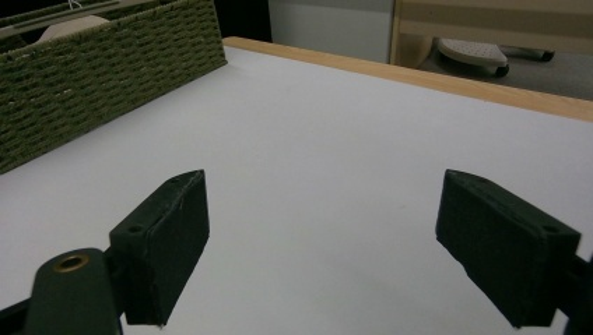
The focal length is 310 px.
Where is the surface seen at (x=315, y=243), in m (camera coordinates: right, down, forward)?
(0.016, 0.062, 0.248)

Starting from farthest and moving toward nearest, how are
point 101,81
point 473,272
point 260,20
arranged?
point 260,20, point 101,81, point 473,272

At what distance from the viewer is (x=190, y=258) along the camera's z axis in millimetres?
85

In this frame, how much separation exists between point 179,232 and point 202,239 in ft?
0.050

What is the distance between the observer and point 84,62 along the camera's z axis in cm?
39.0

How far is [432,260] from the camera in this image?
22.5 cm

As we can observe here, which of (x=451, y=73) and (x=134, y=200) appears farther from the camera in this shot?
(x=451, y=73)

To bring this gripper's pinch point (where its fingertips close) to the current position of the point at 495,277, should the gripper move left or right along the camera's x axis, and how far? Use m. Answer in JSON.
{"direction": "right", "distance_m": 0.042}

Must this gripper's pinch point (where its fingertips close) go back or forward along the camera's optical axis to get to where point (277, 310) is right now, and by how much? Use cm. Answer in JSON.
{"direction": "forward", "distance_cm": 9.7}

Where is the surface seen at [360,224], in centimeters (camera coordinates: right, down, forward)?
(5.4, 4.8, 25.8)

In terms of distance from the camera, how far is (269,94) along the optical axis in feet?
1.490

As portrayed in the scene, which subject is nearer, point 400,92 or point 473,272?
point 473,272

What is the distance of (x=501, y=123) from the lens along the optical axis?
0.341 m

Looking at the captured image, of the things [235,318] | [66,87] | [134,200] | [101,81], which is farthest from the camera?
[101,81]

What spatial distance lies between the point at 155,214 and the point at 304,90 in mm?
404

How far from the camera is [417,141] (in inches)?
13.12

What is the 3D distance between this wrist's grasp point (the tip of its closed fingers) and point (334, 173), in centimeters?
19.8

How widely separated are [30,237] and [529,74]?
6.800 ft

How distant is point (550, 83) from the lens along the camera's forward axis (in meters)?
1.522

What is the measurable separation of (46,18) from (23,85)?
26.9cm

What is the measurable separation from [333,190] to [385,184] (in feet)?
0.162

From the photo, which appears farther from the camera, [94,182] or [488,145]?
[94,182]

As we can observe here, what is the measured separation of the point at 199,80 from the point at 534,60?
199.9cm

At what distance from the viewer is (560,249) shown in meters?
0.064

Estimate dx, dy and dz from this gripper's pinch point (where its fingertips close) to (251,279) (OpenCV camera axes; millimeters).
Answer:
(-43, 79, 116)

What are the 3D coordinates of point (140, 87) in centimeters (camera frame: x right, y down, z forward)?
(-23.3, -12.0, 45.4)

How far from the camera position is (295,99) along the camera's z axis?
0.433 meters
